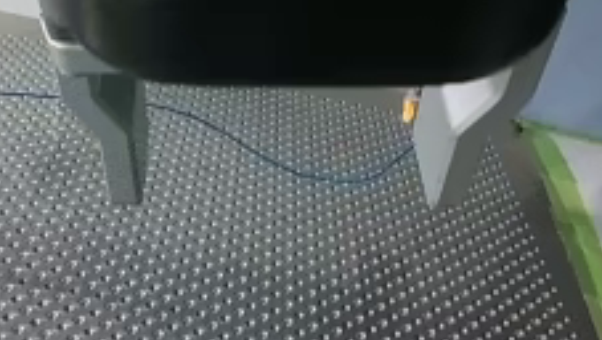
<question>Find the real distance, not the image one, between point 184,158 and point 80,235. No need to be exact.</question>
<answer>170 millimeters</answer>
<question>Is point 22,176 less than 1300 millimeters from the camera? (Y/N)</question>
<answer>Y</answer>
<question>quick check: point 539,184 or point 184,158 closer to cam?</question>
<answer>point 184,158</answer>
